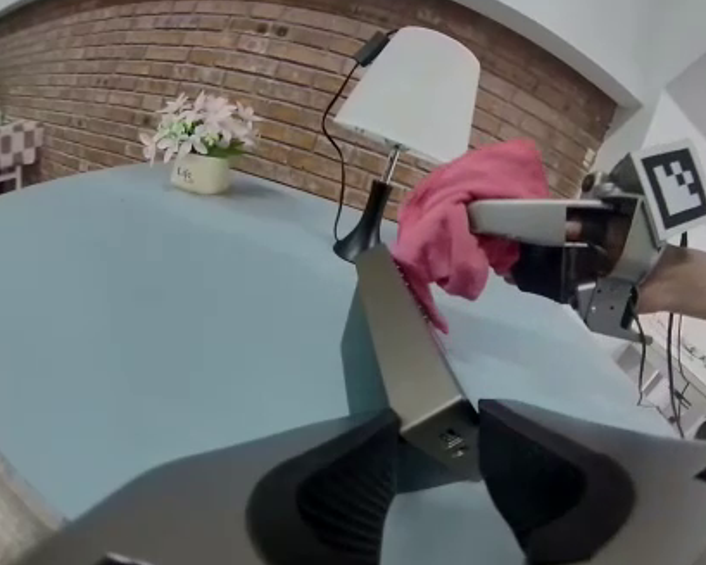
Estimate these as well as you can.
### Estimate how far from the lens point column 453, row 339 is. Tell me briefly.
I'd say 11.9 inches.

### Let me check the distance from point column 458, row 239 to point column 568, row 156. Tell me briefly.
Somewhere around 31.4 inches.

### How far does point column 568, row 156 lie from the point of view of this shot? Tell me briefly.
Its depth is about 22.8 inches.

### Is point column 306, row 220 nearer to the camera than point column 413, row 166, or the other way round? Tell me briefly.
Should be point column 306, row 220.

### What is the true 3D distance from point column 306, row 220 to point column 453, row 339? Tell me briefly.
Around 15.5 inches.

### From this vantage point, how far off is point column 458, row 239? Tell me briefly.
Maybe 6.8 inches.

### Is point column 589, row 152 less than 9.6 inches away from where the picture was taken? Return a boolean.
False

